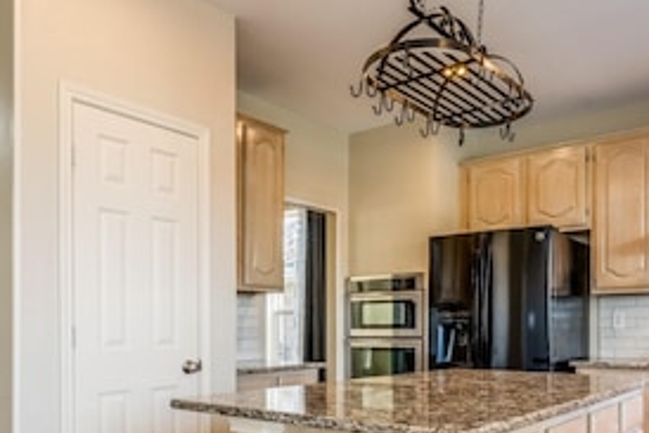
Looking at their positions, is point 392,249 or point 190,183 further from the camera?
point 392,249

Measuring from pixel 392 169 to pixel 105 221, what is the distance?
2.68 metres

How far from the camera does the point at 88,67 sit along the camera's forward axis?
2879 mm

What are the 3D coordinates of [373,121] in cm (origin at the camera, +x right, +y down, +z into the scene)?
(42, -71, 511)

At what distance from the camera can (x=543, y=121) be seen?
189 inches

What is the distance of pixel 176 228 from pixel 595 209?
275 centimetres

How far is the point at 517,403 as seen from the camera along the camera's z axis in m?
1.65

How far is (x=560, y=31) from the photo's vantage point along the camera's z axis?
3489 mm

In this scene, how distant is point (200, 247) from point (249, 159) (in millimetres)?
975

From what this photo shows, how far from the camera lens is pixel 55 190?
8.79ft

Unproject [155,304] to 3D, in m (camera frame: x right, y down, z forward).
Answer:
(-0.77, 0.43, 2.93)

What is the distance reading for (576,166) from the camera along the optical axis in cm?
424

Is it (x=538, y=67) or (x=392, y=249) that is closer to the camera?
(x=538, y=67)

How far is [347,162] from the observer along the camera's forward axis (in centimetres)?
535

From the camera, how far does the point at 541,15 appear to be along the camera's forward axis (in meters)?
3.34

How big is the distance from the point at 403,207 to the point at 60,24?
276 centimetres

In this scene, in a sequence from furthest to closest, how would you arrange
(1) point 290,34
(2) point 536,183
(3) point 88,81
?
(2) point 536,183 → (1) point 290,34 → (3) point 88,81

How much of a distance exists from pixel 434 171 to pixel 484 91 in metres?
2.39

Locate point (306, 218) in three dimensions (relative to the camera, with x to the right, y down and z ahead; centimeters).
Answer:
(-12, 6, 520)

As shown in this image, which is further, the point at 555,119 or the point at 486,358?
the point at 555,119

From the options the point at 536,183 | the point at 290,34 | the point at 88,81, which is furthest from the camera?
the point at 536,183

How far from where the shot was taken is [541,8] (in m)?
3.27

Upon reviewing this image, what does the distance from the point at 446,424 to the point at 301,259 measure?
391cm
